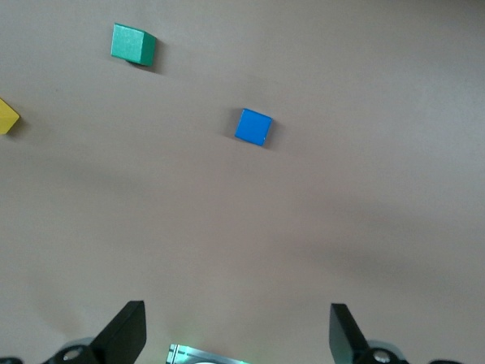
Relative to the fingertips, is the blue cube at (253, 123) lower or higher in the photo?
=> higher
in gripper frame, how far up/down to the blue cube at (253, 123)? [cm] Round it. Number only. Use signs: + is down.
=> -14
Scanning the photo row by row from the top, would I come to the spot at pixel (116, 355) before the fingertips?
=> no
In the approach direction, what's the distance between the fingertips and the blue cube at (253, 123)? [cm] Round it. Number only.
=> 38
